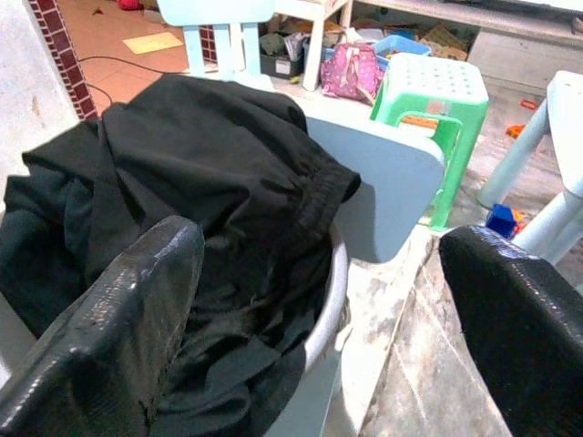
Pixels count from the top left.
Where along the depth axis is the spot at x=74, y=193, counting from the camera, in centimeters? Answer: 34.3cm
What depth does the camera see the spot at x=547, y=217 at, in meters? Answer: 0.764m
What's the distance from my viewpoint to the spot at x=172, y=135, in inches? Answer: 13.8in
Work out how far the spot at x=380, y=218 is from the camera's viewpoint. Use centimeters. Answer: 45.0cm
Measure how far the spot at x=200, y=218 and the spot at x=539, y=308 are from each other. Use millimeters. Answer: 261mm
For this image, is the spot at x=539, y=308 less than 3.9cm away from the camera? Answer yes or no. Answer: no
